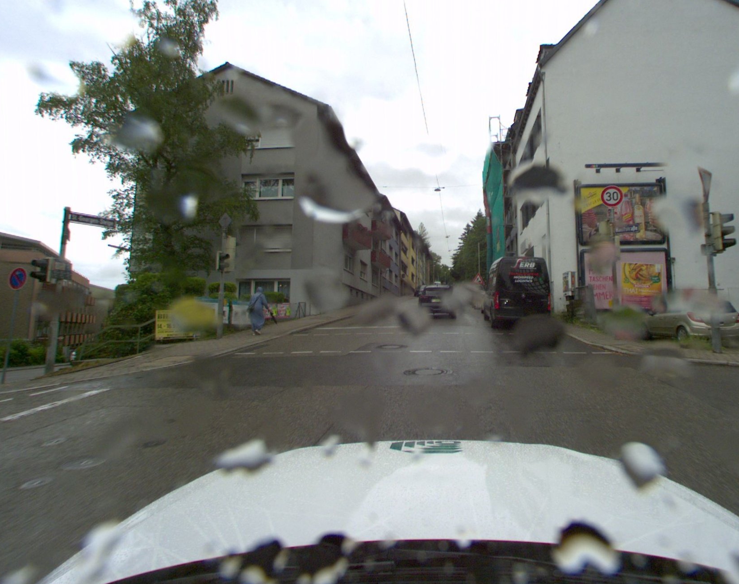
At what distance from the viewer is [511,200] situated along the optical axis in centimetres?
3077

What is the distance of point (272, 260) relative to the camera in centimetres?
2318

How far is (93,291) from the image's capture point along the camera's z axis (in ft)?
263

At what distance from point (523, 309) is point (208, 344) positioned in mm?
9941

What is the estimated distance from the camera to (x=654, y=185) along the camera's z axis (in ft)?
60.1

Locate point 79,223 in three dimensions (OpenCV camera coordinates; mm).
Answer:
(-7043, -1684, 11510)

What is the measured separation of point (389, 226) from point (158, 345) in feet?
124

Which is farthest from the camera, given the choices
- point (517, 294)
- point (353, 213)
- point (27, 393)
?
point (353, 213)

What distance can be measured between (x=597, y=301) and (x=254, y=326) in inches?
567

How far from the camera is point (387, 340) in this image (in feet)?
39.3

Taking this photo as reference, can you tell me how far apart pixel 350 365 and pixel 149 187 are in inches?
623

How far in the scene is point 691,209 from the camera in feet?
59.1

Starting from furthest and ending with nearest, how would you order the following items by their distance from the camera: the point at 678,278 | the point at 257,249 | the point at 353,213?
the point at 353,213
the point at 257,249
the point at 678,278

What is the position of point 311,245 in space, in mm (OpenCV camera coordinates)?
(-2911, -2388, 22876)

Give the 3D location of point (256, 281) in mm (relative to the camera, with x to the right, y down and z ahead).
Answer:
(-5758, -594, 23454)

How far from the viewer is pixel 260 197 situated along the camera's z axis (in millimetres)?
27114

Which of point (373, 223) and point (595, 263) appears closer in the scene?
point (595, 263)

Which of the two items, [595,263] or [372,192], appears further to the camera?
[372,192]

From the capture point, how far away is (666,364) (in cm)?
739

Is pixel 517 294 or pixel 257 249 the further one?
pixel 257 249

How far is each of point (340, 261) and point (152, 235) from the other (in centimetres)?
1022

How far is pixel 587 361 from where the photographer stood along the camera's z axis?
797 cm

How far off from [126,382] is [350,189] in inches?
890
